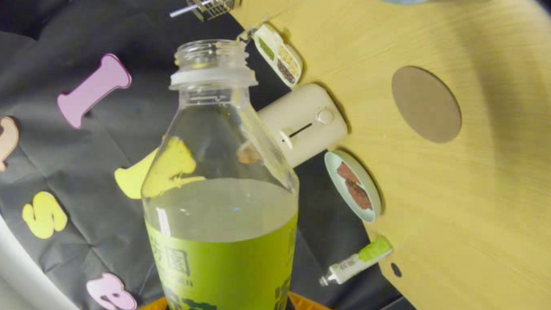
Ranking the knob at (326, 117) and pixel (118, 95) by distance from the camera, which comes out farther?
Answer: pixel (118, 95)
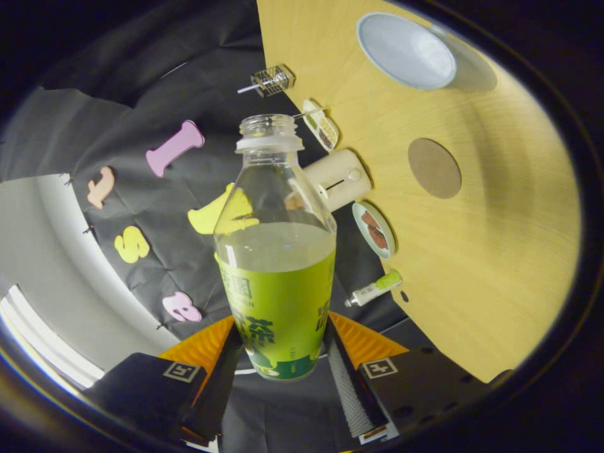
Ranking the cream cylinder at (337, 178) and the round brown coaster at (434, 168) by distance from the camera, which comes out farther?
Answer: the cream cylinder
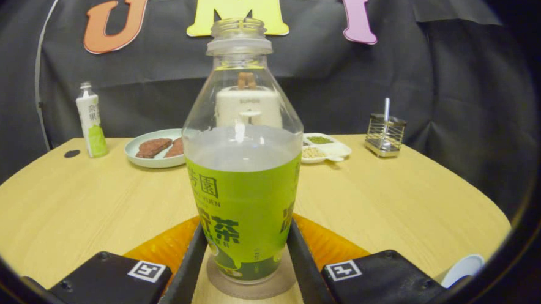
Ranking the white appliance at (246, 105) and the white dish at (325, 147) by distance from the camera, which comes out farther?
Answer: the white dish
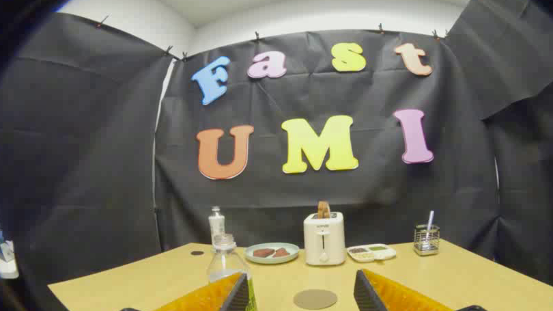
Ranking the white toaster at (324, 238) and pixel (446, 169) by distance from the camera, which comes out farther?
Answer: pixel (446, 169)
